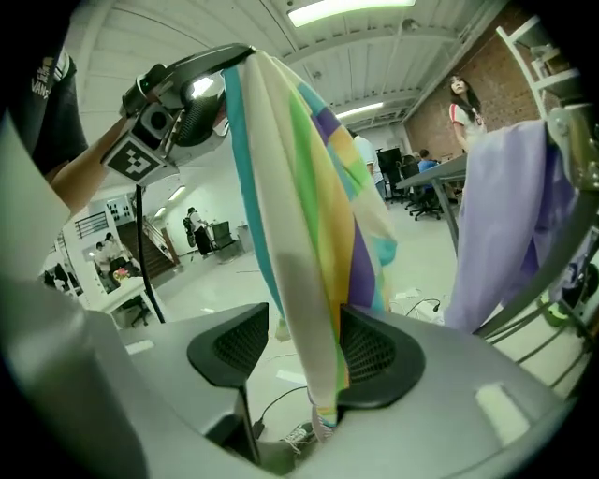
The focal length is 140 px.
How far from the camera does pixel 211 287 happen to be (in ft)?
6.90

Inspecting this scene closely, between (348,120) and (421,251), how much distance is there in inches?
154.76

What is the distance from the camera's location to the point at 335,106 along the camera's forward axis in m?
2.65

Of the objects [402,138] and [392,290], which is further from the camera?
[402,138]

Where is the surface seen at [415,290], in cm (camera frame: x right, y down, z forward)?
(87.9, 42.2, 88.0)

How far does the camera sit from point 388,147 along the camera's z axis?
12.323 feet

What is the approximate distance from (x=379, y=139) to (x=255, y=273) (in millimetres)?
5261

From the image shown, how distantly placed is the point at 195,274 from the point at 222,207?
203.4 centimetres

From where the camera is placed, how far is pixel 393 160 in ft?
12.21

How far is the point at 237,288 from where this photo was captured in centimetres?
185.1

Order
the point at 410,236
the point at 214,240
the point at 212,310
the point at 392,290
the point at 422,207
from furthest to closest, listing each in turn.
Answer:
the point at 214,240
the point at 422,207
the point at 410,236
the point at 212,310
the point at 392,290

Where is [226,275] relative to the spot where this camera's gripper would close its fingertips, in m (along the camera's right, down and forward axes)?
(-1.449, 0.706, 2.372)

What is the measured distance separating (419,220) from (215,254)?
180.21 inches

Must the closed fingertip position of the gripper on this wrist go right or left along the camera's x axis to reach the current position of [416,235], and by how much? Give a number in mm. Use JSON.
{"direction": "right", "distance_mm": 1613}

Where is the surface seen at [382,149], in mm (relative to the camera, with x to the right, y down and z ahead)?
(2657, -2869, 3843)

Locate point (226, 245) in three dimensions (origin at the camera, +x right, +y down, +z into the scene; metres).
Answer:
(-1.863, 0.235, 3.278)

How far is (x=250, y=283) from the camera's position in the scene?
1.91m

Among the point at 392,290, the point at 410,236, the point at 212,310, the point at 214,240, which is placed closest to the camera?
the point at 392,290

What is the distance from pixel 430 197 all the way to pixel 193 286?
4.69 metres

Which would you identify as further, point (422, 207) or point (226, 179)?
point (226, 179)

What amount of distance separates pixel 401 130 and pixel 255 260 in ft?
19.26

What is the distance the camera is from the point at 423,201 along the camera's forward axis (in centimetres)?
196.5

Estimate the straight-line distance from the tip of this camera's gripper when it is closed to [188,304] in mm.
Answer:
2562

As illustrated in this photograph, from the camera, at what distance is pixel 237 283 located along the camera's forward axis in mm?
2034

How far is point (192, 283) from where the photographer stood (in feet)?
8.19

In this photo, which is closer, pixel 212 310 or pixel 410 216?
pixel 212 310

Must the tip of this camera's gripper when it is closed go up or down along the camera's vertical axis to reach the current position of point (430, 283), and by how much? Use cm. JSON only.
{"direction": "down", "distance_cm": 32.8}
